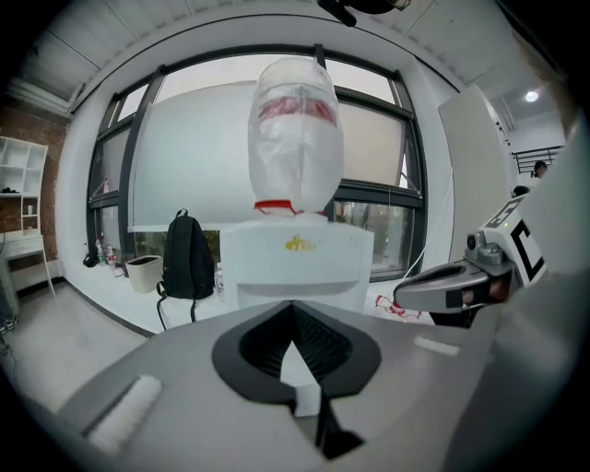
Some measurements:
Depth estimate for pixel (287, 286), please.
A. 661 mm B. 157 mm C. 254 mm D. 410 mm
C
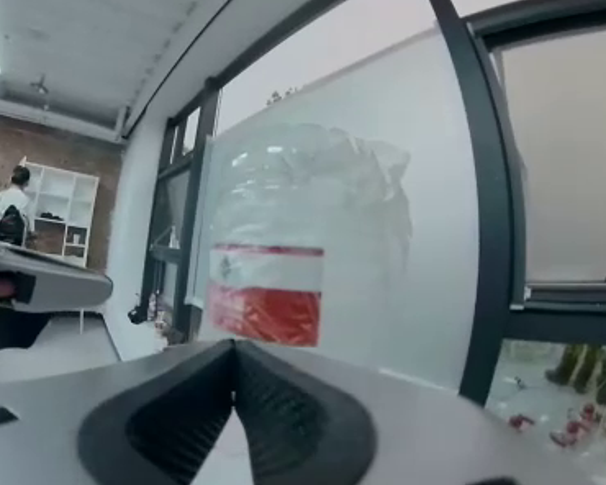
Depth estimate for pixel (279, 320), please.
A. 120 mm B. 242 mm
B
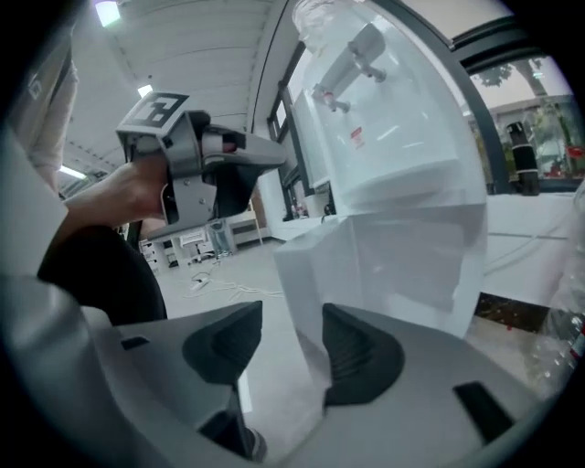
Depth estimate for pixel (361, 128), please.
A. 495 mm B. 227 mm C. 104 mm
B
